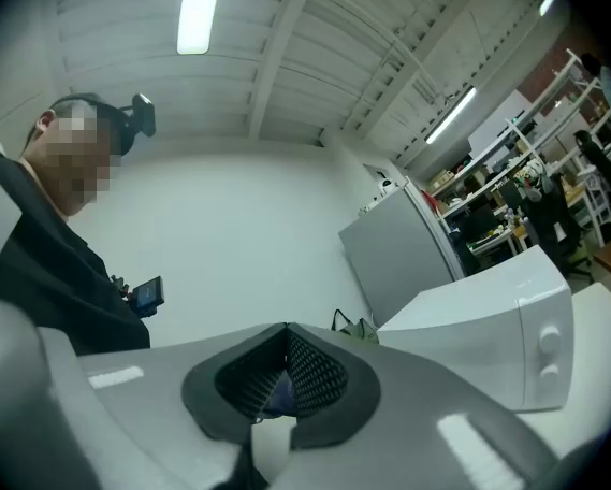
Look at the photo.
Taking depth into account, what's the distance between the surface at [386, 263] and the surface at [417, 162]? Answer: 312.1 centimeters
Taking depth into account, what's the distance between the surface at [218, 322] and the surface at [265, 125]? Answer: 172.9 centimeters
Taking depth into account, what's the distance between the surface at [236, 183] and the surface at [263, 160]? Answer: 36.8 centimeters
Camera distance of the surface at [265, 125]? Answer: 137.7 centimeters
Find the distance between the surface at [236, 183] and the camera. Answer: 102.4 centimeters
How far back from the lens is the surface at [386, 263]? Answer: 80.9 centimeters
Do you think the surface at [263, 160] or the surface at [420, 335] is closer to the camera? Answer: the surface at [420, 335]
